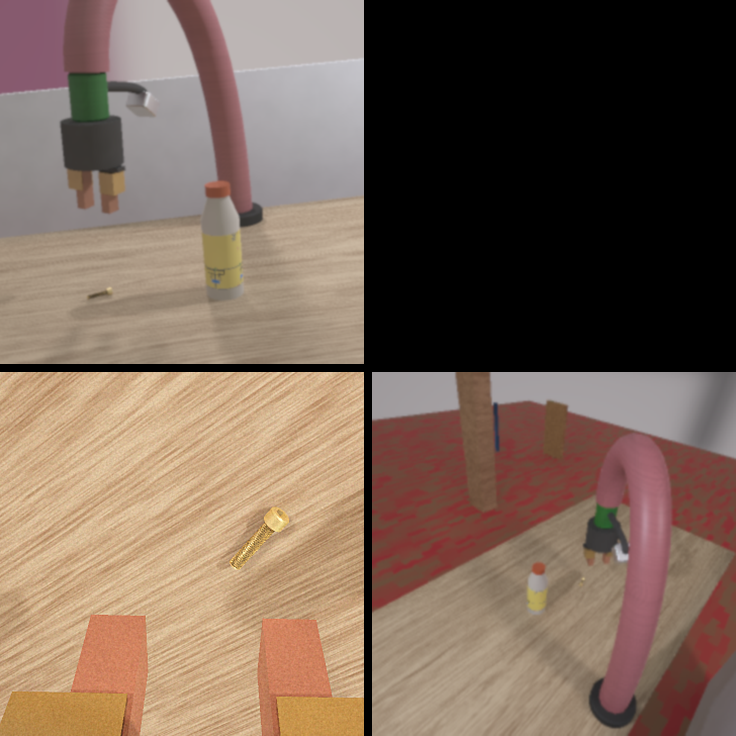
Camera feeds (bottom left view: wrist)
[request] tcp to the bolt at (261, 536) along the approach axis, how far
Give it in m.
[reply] Around 0.099 meters to go.
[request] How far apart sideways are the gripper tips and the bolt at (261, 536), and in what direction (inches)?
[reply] Something like 0.9 inches right.
